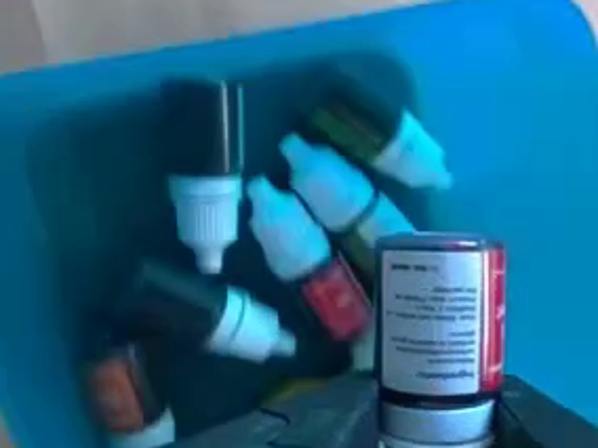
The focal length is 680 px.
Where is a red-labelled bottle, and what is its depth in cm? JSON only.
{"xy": [304, 259], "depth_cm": 16.8}
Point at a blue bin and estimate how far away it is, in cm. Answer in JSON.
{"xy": [36, 184], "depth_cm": 15.9}
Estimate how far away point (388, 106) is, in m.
0.174
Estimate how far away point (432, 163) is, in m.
0.182
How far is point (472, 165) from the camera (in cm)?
20.5
